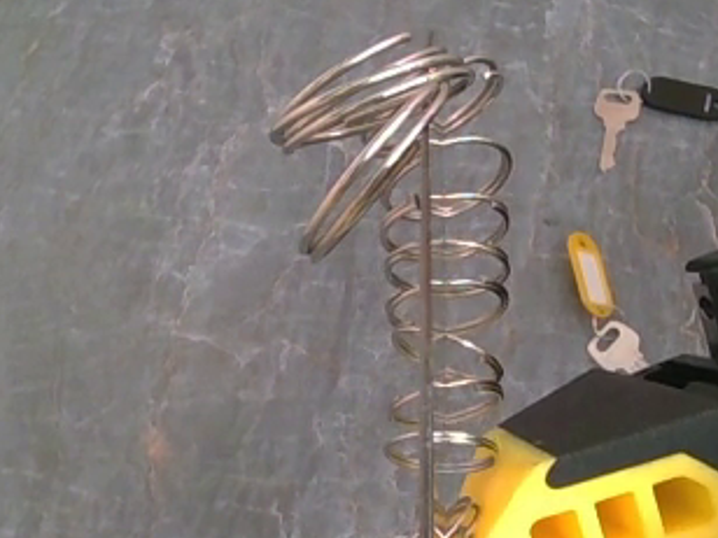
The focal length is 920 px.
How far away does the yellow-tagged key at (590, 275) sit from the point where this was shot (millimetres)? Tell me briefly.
The yellow-tagged key at (590, 275) has a depth from the camera of 469mm.
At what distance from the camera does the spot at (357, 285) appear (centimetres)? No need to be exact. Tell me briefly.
From the viewpoint of this photo, the spot at (357, 285) is 50cm away.
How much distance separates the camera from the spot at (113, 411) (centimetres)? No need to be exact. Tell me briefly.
Measured from the camera, the spot at (113, 411) is 48cm away.
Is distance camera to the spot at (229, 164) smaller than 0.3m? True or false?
false
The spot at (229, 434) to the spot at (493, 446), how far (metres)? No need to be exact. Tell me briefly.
A straight line from the spot at (229, 434) to the spot at (493, 446) would be 0.30m long.
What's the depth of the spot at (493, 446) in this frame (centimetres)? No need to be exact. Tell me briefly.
From the viewpoint of this photo, the spot at (493, 446) is 18cm away.
